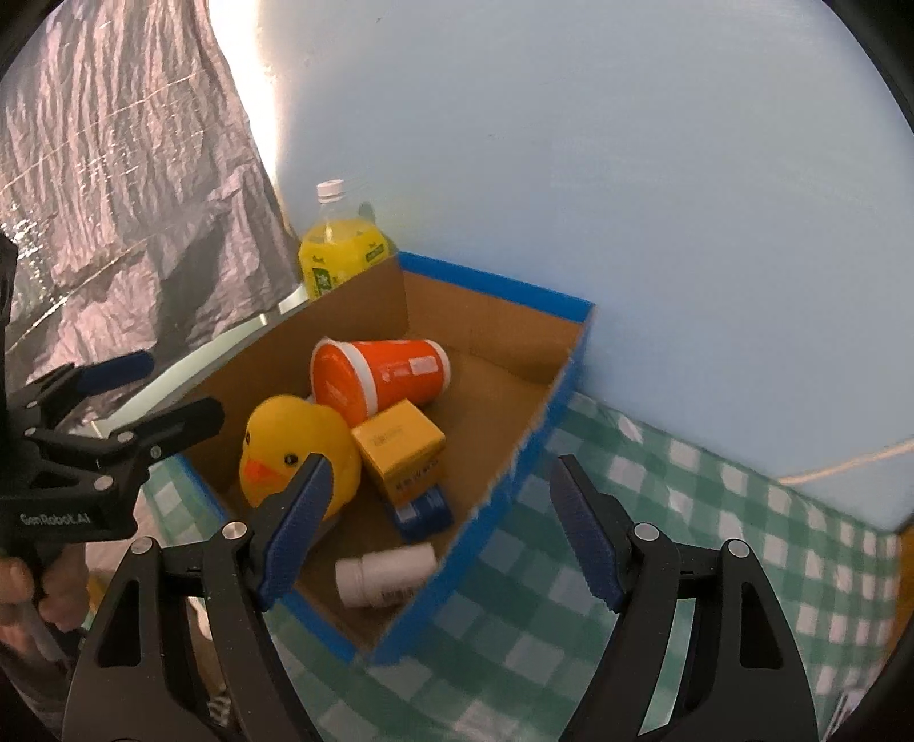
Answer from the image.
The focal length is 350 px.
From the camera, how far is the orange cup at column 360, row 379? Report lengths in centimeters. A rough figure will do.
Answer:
25 cm.
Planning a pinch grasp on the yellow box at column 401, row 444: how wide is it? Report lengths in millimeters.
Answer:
54 mm.
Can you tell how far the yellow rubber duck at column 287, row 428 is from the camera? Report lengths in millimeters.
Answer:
182 mm.
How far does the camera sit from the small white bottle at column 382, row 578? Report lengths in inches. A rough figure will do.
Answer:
7 in.
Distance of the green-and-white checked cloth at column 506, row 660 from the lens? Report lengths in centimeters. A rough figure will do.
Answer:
17 cm.
